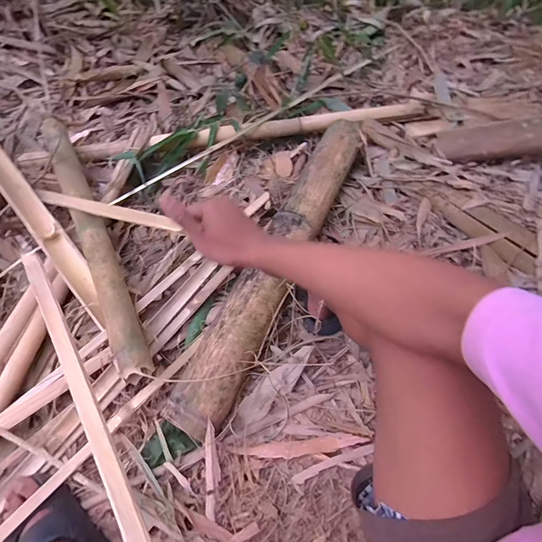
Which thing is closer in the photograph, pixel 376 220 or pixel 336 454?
pixel 336 454

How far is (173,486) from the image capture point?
65.0 cm

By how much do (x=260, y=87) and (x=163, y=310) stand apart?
33.47 inches

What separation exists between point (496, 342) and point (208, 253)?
0.295 meters

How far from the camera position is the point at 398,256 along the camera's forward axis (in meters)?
0.321

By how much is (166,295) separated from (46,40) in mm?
1098

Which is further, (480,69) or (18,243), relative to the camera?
(480,69)

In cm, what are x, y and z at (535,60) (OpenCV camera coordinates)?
(74.8, -59.5, 99.7)

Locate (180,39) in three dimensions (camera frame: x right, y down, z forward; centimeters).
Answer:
(-38.6, -99.2, 151.1)

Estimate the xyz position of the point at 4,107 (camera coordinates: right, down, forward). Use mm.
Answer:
(-858, -527, 1136)

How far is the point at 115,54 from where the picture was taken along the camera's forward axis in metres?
1.362

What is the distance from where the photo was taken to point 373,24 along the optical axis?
1.478 m

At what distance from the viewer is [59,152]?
0.933m

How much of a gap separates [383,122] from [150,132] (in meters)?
0.720

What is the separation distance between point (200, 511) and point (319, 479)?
0.218 meters

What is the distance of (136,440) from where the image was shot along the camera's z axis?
711 mm

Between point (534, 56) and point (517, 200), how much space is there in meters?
0.568

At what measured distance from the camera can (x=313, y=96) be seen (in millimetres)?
1181

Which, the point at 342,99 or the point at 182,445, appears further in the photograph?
the point at 342,99

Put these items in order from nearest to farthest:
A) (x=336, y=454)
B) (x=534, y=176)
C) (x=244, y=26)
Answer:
(x=336, y=454), (x=534, y=176), (x=244, y=26)

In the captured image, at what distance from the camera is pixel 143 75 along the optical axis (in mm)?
1292

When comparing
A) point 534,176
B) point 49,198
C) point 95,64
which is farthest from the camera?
point 95,64

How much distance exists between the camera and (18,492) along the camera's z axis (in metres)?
0.643
